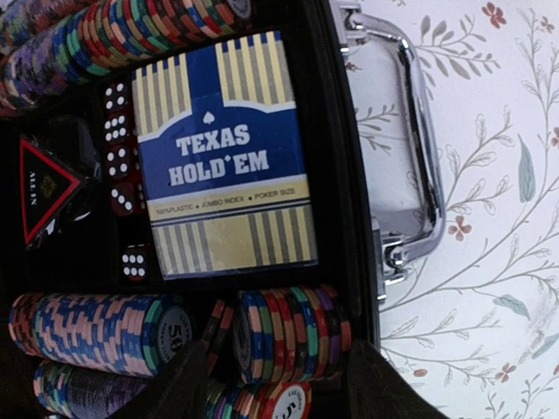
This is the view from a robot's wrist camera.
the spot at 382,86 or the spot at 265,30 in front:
the spot at 265,30
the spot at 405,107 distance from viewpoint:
0.121 metres
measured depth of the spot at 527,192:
0.118 metres
